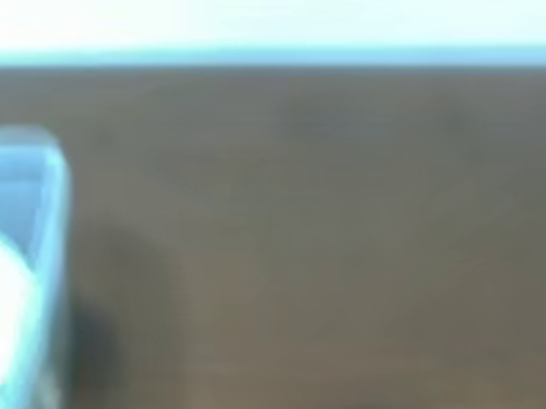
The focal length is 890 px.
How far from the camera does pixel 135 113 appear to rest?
594 mm

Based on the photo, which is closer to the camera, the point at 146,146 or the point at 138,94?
the point at 146,146

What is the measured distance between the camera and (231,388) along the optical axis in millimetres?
391

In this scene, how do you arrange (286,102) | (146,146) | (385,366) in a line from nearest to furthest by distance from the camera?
(385,366), (146,146), (286,102)

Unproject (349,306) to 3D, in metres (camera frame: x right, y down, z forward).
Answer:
(0.037, 0.051, 0.438)

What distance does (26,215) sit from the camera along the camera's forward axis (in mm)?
370

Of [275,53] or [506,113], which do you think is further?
[275,53]

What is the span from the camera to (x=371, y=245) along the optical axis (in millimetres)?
479

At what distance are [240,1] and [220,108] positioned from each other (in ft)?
0.260

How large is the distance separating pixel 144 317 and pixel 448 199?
0.191 metres

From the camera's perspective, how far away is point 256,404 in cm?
38.3

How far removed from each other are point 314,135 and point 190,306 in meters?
0.175

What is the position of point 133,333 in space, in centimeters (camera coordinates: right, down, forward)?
(-6.7, 6.2, 41.9)

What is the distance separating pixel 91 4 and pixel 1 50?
7.8cm

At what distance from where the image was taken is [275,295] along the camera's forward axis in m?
0.444

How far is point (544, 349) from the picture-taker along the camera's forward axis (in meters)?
0.414

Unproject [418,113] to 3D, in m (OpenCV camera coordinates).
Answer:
(0.092, -0.057, 0.594)

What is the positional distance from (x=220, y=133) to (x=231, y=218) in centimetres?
9.4

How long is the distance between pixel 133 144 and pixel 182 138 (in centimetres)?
3.1

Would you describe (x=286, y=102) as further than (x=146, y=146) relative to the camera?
Yes

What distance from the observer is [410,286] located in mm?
451

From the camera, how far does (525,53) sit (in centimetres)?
64.7

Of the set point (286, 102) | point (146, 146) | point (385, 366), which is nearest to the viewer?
point (385, 366)
